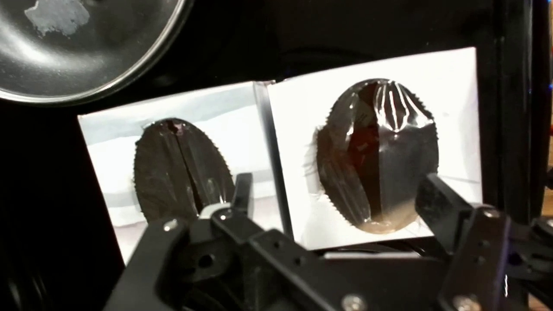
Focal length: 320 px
Compute the depth of the spot at pixel (132,287) in camera coordinates.
Options: 0.01m | 0.04m | 0.02m | 0.08m
=> 0.08m
what depth is the spot at pixel (372,239) at
Options: 0.20m | 0.34m
=> 0.20m
Has the spot at pixel (492,228) got more than 0.2m of space between it and the camera?
Options: Yes | No
=> No
So how far away from us is the spot at pixel (371,192) in this picture?
Options: 0.19m | 0.88m | 0.41m | 1.91m
=> 0.19m
